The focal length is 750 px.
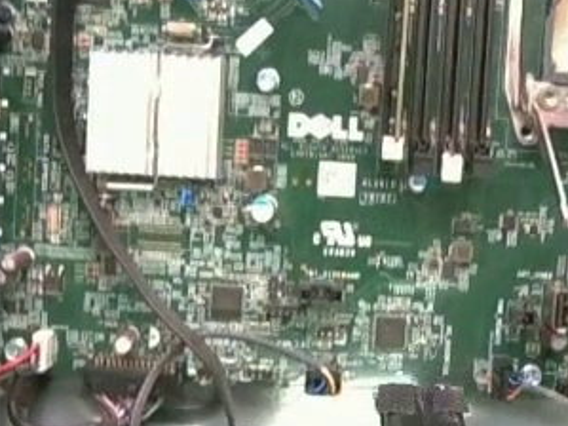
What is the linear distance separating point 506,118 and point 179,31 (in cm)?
11.8

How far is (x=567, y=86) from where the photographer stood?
252 mm

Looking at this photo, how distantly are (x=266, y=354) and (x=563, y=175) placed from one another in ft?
0.405

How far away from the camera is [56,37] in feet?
0.853

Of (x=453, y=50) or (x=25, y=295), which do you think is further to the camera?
(x=25, y=295)

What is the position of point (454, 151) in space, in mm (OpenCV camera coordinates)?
(58, -21, 250)

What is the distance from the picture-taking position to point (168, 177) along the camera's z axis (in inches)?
10.46

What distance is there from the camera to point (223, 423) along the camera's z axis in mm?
284

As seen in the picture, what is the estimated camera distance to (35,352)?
27.1cm

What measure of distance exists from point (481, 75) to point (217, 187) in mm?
101

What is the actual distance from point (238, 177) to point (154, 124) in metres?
0.033

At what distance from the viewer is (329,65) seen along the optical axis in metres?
0.261

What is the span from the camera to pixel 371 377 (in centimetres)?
26.9

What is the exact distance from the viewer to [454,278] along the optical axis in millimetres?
264

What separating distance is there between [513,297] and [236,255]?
100mm

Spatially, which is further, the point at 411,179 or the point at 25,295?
the point at 25,295

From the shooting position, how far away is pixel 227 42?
26.3 cm

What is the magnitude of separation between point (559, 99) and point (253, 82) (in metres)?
0.107

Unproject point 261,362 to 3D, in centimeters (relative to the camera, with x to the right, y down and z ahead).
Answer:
(-0.7, 5.3, 27.1)

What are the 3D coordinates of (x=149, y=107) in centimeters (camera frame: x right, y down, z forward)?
(-4.5, -3.6, 26.0)
